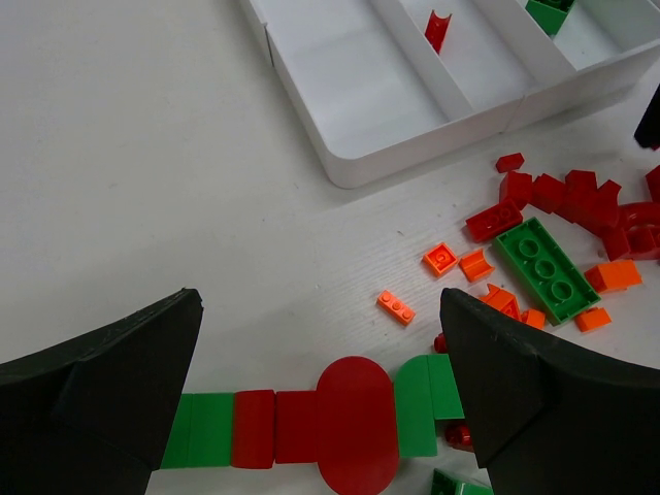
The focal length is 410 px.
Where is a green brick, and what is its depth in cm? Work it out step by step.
Location: (560, 289)
Endpoints: (513, 229), (578, 313)
Apparent size = sqrt((578 - 513)^2 + (313 - 229)^2) = 106 px
Real size ≈ 6.4 cm
Distance from the camera = focal length * real size / apparent size = 410 * 6.4 / 106 = 24.8 cm
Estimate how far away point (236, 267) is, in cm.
26.5
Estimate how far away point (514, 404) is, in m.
0.089
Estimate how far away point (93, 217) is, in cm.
28.1
